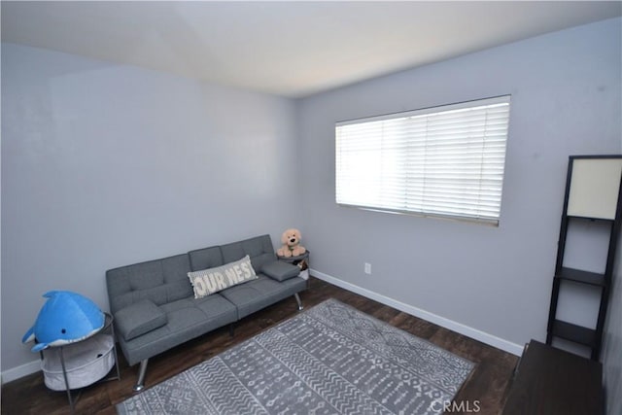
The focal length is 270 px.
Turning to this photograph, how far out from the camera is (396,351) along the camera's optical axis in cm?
227

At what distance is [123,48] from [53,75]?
58 cm

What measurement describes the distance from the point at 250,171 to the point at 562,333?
10.4 feet

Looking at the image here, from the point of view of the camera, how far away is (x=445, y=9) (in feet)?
5.06

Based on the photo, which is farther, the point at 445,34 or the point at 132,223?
the point at 132,223

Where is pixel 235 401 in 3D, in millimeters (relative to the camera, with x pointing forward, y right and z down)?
(1806, -510, 1316)

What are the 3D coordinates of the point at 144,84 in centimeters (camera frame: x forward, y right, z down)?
(242, -151, -112)

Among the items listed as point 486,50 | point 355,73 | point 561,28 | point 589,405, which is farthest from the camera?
point 355,73

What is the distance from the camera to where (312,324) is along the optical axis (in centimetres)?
269

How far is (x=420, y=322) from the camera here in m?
2.70

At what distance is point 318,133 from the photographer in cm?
354

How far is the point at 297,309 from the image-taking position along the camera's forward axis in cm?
299

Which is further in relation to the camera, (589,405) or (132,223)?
(132,223)

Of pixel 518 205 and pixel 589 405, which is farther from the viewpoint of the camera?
pixel 518 205

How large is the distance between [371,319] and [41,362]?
283cm

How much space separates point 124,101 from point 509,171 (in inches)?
129

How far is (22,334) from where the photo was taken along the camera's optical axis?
6.75 ft

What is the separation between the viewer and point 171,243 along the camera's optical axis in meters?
2.72

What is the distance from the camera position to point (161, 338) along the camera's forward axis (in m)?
2.01

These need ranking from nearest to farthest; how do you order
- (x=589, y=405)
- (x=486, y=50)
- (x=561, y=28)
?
(x=589, y=405), (x=561, y=28), (x=486, y=50)

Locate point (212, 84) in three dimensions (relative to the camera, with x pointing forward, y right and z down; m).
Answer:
(2.85, -1.05, -1.32)

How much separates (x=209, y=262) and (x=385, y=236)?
195 cm

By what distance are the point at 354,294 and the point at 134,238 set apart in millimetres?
2470
